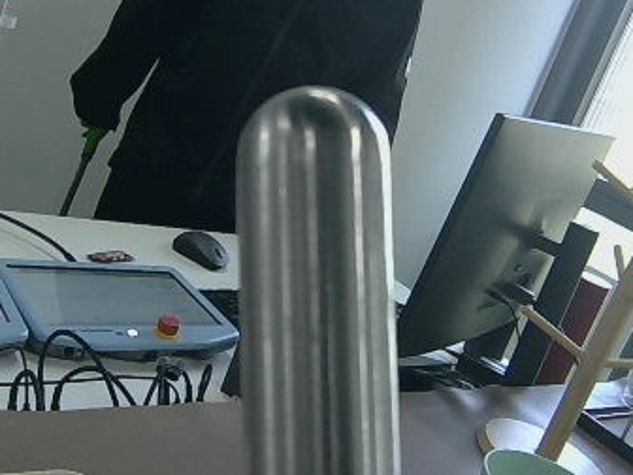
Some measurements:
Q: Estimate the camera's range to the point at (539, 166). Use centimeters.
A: 113.7 centimetres
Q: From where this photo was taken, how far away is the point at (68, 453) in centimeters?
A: 70.4 centimetres
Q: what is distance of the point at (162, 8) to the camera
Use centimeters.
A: 156.6 centimetres
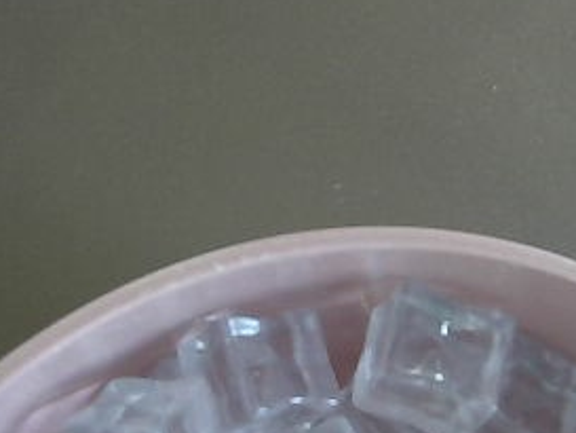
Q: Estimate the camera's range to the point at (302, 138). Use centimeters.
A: 26.3 centimetres
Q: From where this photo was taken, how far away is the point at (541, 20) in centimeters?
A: 28.0 centimetres
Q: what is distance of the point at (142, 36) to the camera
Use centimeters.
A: 25.9 centimetres
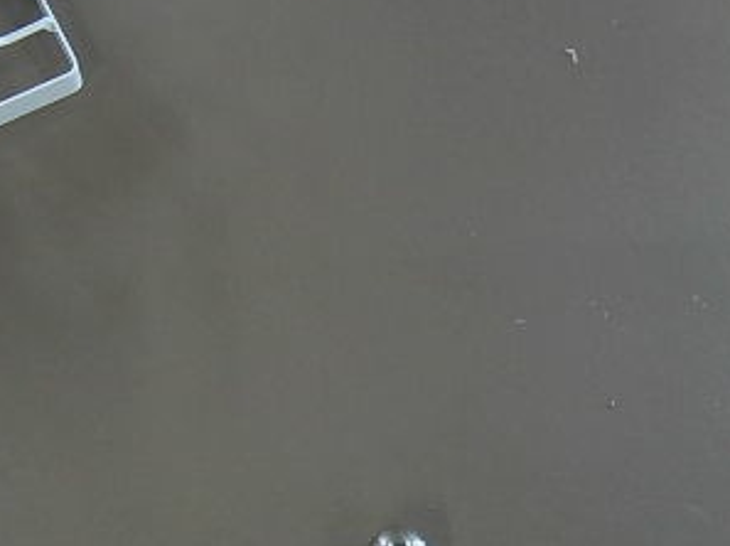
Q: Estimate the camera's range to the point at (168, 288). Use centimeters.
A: 46.0 centimetres
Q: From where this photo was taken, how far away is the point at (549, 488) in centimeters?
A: 44.7 centimetres
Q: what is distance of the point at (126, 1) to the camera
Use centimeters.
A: 50.1 centimetres
